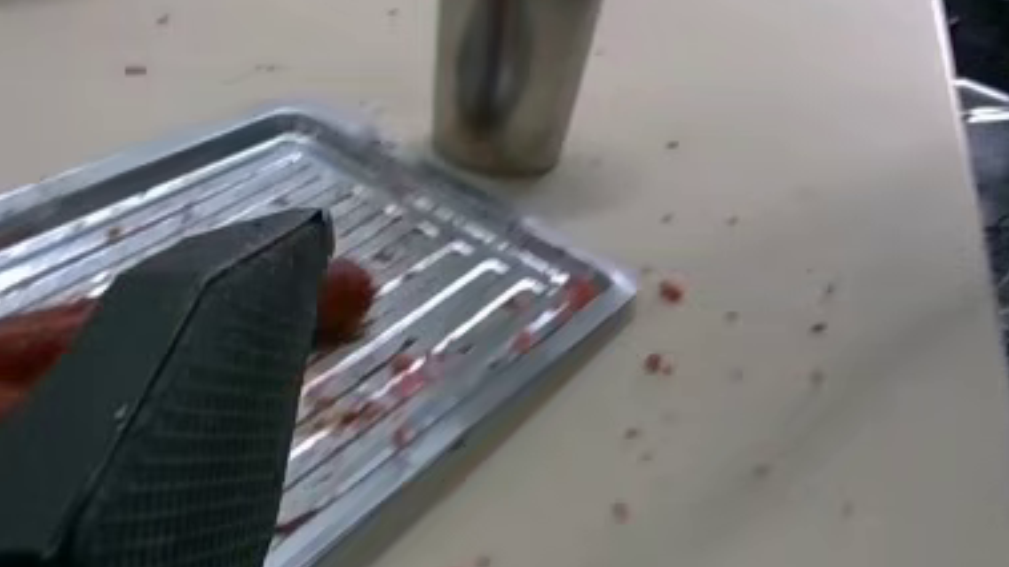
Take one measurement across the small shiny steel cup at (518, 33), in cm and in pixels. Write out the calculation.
Actual span ≈ 5.3 cm
Opposite edges: (437, 30), (591, 37)
Apparent span = √((591 − 437)² + (37 − 30)²) = 154 px
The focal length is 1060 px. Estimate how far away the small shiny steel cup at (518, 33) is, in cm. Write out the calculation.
Distance from the camera = focal length × actual span ÷ apparent span = 1060 × 5.3 ÷ 154 = 36.5 cm
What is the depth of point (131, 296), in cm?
7.5
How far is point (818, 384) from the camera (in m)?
0.289
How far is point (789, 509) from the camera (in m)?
0.243
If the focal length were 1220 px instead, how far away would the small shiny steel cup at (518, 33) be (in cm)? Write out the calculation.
Distance from the camera = focal length × actual span ÷ apparent span = 1220 × 5.3 ÷ 154 = 42.0 cm
